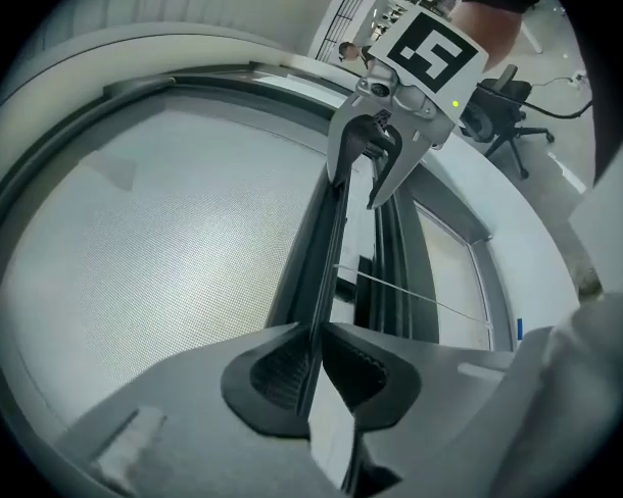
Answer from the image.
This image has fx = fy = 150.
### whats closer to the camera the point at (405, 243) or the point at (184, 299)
The point at (184, 299).

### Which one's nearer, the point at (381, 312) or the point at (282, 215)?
The point at (381, 312).

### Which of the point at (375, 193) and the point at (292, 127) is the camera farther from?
The point at (292, 127).

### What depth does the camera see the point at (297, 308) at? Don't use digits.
Eleven centimetres.

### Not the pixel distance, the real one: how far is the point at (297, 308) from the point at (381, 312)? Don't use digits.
Eleven centimetres.

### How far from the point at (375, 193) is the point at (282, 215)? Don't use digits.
Fourteen centimetres.

